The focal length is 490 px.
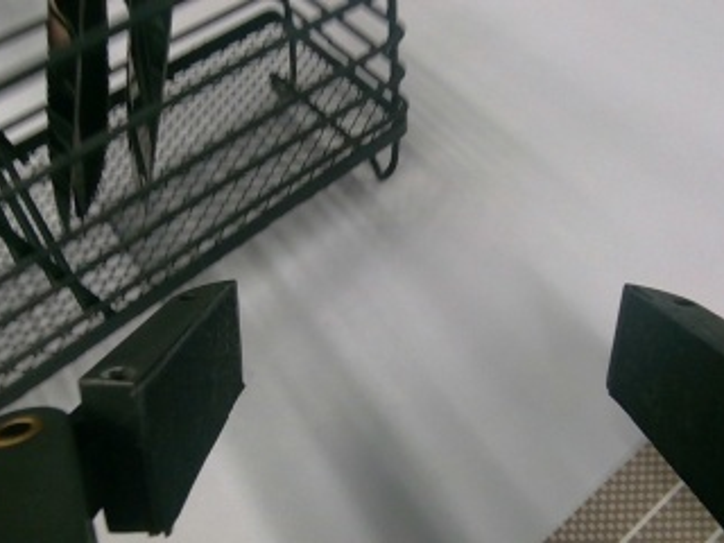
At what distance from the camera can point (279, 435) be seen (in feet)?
0.471

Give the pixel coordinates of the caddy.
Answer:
(125, 170)

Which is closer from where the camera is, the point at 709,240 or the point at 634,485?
the point at 634,485

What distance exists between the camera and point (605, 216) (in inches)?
6.56

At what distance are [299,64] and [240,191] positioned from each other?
0.067 meters

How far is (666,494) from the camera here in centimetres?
12.6

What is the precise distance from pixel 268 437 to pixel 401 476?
40mm

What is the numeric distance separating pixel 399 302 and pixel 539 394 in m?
0.051

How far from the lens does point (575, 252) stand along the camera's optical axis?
0.161 metres

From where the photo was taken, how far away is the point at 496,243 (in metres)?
0.166

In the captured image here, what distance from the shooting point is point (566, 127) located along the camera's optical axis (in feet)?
0.610

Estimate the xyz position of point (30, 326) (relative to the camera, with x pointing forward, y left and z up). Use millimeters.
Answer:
(163, 108, -18)

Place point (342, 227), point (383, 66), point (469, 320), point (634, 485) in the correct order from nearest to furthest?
point (634, 485) < point (469, 320) < point (342, 227) < point (383, 66)

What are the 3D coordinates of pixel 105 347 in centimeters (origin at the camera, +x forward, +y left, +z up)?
(16.1, 8.3, -2.4)

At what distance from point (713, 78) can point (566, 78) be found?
5.7 cm

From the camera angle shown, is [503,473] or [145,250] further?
[145,250]

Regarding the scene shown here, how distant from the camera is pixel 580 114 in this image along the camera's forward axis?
0.618ft

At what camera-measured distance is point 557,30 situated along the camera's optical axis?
8.31 inches
